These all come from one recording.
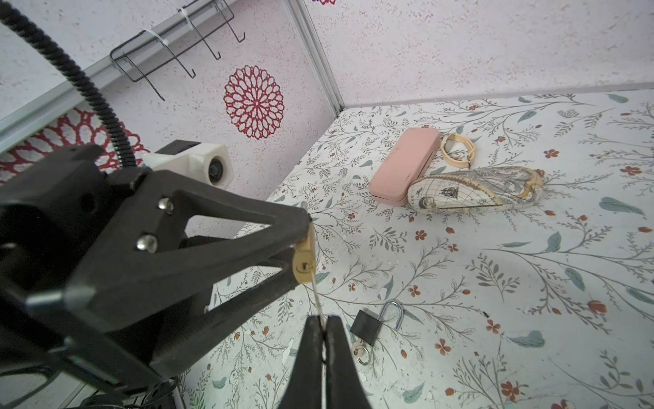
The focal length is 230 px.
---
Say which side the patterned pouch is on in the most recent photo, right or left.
right
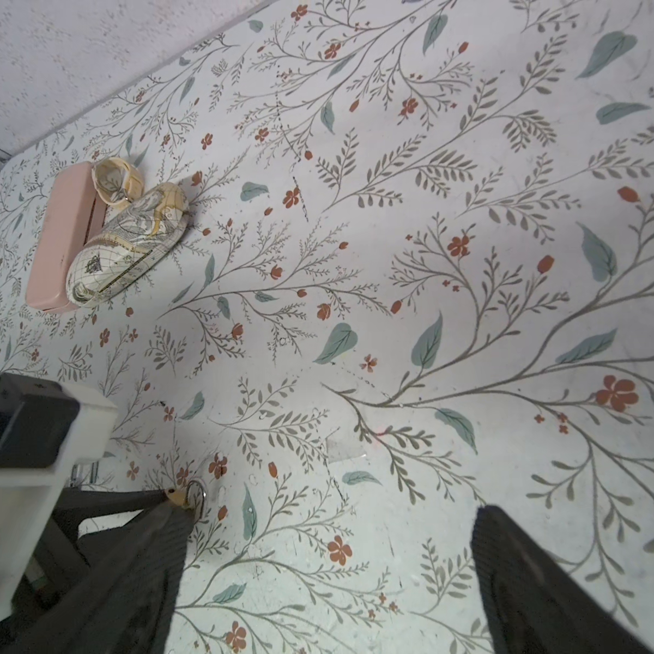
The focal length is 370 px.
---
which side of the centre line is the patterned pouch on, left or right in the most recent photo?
left
